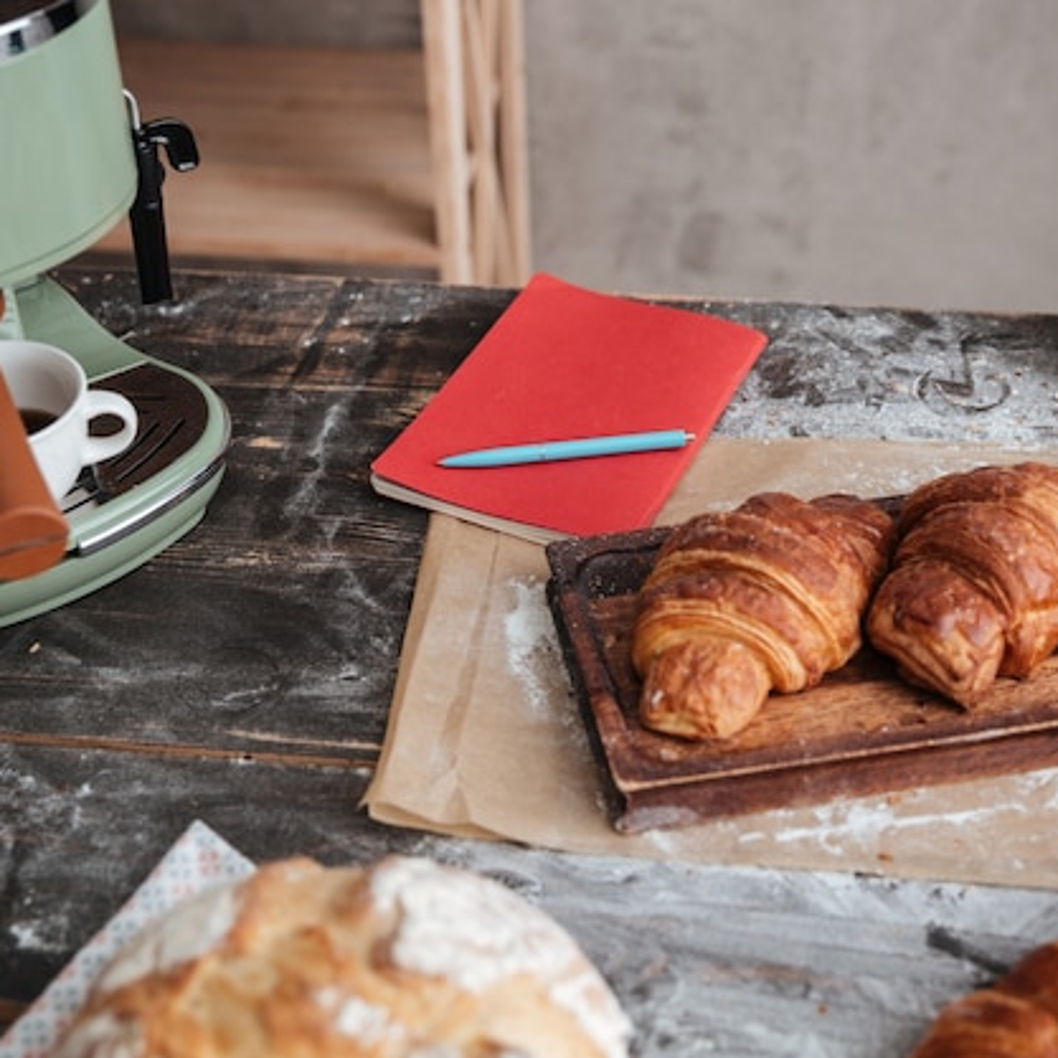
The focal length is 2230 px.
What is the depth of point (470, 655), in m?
1.020
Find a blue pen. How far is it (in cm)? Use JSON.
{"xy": [572, 450], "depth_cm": 113.1}
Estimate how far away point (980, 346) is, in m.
1.230
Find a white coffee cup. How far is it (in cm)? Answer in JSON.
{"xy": [34, 402], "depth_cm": 103.8}
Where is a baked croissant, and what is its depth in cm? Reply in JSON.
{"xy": [754, 607], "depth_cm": 95.3}
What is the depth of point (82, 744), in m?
0.981
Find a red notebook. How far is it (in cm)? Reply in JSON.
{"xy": [561, 402], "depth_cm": 118.0}
